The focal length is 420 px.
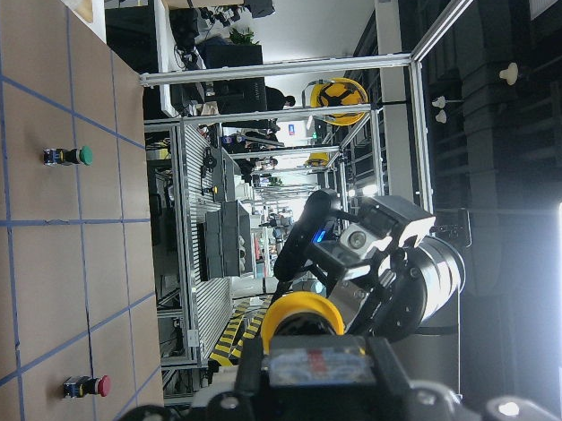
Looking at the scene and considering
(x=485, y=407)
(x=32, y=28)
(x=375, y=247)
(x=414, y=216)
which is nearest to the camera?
(x=485, y=407)

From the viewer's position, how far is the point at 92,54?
3.395 ft

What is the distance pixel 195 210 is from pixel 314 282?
6.233 ft

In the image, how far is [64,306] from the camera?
2.656ft

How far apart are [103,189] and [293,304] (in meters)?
0.972

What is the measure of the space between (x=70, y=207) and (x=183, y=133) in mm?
1279

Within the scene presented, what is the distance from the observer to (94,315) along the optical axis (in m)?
0.934

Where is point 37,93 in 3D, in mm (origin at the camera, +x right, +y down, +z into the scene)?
(-456, -219, 776)

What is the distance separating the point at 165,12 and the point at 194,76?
0.921 meters

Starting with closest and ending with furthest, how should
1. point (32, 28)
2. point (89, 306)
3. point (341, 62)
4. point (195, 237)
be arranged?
point (32, 28)
point (89, 306)
point (341, 62)
point (195, 237)

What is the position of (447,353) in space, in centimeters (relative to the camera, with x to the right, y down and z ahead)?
(16.0, 13.8, 39.9)

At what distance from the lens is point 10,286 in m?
0.659

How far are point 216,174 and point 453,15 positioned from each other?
6.256 ft

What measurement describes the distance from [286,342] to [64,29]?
99.1cm

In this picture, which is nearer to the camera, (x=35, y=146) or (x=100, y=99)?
(x=35, y=146)

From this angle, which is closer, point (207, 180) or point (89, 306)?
point (89, 306)

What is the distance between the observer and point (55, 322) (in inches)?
30.59

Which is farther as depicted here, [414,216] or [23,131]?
[23,131]

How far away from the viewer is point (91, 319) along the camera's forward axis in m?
0.919

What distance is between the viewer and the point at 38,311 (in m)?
0.729

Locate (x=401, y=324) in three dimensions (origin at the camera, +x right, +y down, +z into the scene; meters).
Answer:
(0.083, 0.079, 0.287)

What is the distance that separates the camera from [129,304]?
1147 millimetres

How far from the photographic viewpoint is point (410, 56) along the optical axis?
141.5 cm
